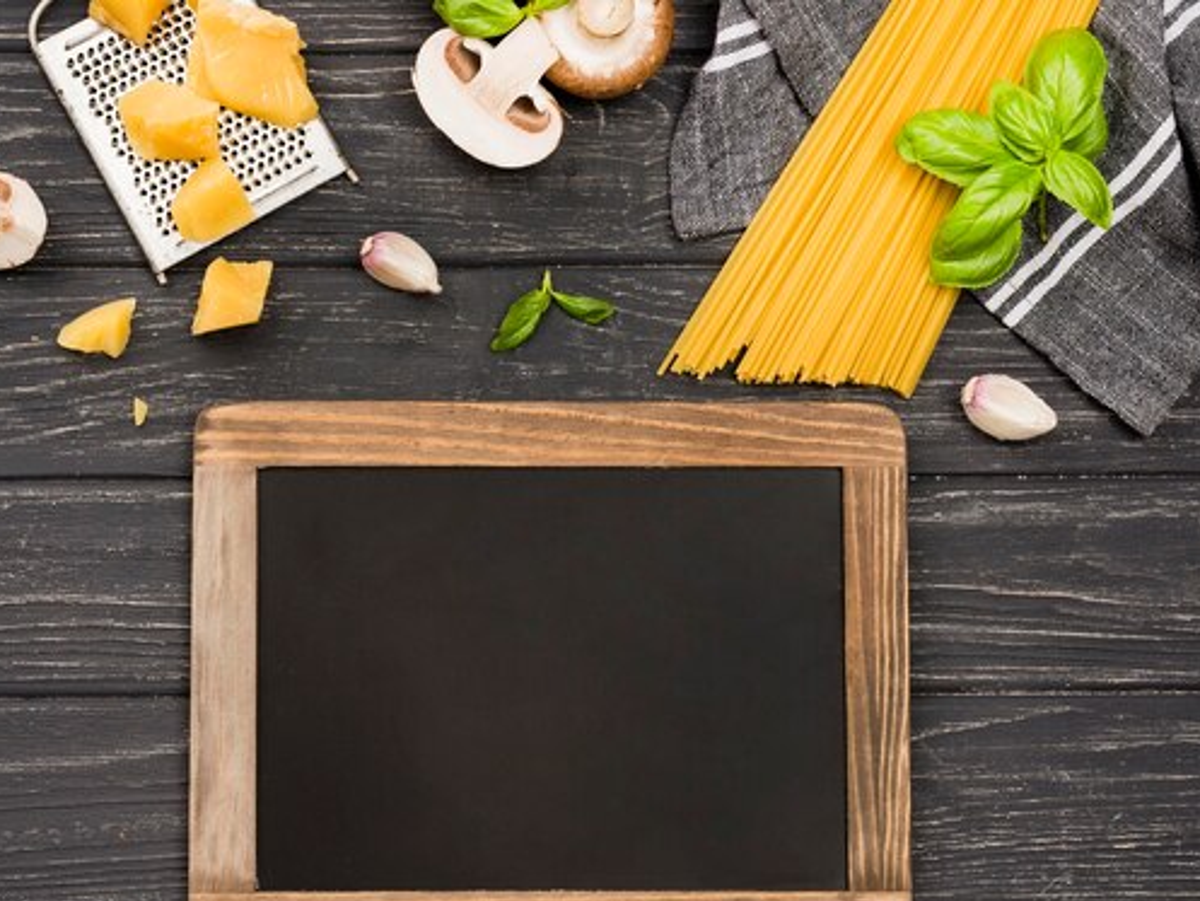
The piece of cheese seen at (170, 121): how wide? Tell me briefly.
About 3.6 cm.
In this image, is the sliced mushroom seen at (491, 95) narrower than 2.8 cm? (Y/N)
N
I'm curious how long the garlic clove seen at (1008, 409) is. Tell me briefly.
It measures roughly 3.5 cm.
